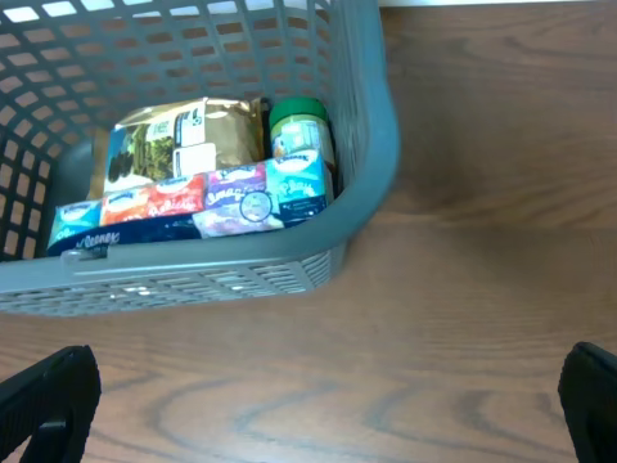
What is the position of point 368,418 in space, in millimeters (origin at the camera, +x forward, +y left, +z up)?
(425, -62, -192)

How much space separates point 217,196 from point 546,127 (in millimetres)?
419

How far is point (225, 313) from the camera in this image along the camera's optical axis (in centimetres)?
48.7

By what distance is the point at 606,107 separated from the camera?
1.655 ft

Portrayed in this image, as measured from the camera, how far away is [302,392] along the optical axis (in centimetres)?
44.4

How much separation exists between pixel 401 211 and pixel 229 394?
0.284 m

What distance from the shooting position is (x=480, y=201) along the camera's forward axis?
19.17 inches

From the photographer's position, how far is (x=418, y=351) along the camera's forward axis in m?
0.440

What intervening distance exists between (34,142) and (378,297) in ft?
1.467

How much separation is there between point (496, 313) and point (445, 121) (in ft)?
0.820

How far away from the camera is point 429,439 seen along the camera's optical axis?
1.342ft

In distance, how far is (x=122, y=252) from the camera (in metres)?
0.214

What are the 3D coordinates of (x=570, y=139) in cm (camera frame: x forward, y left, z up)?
(49.7, -32.6, 11.4)

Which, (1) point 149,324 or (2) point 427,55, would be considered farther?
(2) point 427,55

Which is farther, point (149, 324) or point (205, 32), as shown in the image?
point (149, 324)

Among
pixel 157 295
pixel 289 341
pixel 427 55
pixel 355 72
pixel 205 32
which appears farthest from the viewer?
pixel 427 55

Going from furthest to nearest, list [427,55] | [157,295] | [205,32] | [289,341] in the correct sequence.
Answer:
[427,55]
[289,341]
[205,32]
[157,295]

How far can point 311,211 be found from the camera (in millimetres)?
336

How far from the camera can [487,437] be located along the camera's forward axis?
0.401m

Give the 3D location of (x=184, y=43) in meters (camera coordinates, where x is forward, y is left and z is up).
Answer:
(0.425, 0.124, 0.190)

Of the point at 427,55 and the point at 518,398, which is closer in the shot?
the point at 518,398

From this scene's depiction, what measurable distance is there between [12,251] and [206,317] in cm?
22.6

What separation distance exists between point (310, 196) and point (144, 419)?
0.316m
